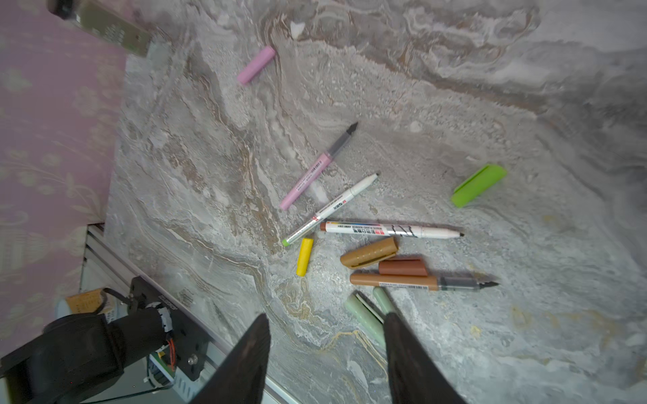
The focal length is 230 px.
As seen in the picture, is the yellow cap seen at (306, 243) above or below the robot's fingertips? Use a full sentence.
The yellow cap seen at (306, 243) appears above the robot's fingertips in the picture.
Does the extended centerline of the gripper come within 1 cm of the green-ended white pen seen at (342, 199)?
Nope.
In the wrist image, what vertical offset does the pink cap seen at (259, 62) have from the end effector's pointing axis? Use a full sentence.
To line the gripper up with the pink cap seen at (259, 62) in its own frame, it must move 10.0 cm up.
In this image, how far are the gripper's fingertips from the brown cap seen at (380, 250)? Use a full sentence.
Measured from the fingertips, the brown cap seen at (380, 250) is 12.9 cm away.
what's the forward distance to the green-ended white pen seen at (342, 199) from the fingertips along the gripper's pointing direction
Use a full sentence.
To be level with the green-ended white pen seen at (342, 199), the gripper must still advance 14.3 cm.
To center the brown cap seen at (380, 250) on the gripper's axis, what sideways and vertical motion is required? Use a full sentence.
The alignment correction needed for the brown cap seen at (380, 250) in the gripper's frame is 5.4 cm to the right and 4.9 cm down.
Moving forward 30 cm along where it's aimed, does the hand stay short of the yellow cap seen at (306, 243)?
Nope.
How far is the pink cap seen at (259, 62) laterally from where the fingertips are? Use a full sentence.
The arm's lateral step to align the jaws with the pink cap seen at (259, 62) is 7.7 cm to the left.
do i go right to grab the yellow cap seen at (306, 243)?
Nope.
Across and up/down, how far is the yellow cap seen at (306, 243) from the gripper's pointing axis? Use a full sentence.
Aligning the claw with the yellow cap seen at (306, 243) in the gripper's frame takes 1.8 cm to the left and 6.7 cm down.
